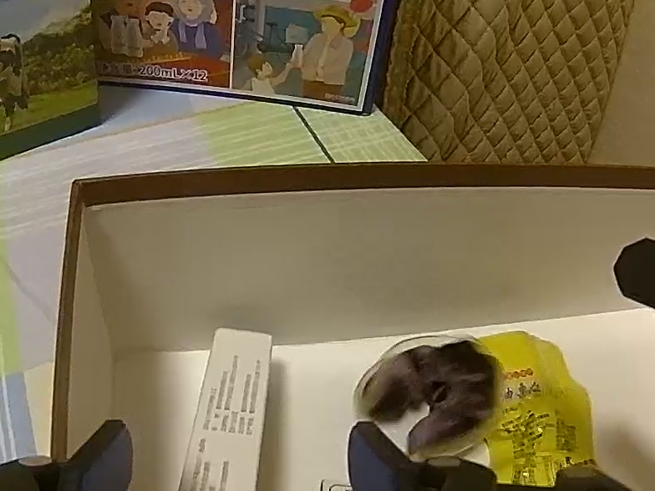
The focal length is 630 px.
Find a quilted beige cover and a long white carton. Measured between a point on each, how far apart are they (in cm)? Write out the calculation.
Quilted beige cover: at (519, 11), depth ≈ 56.6 cm
Long white carton: at (222, 445), depth ≈ 22.5 cm
Gap in the image plane ≈ 45.8 cm
Depth gap = 56.6 − 22.5 = 34.1 cm
Distance = √(gap in the image plane² + depth gap²) = √(45.8² + 34.1²) = 57.1 cm
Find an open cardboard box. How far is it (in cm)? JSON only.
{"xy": [69, 286], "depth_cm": 20.2}
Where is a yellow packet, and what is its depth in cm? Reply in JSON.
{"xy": [540, 420], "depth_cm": 27.7}
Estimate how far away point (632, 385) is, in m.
0.315
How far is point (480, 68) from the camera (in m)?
0.575
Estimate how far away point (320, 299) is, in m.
0.296
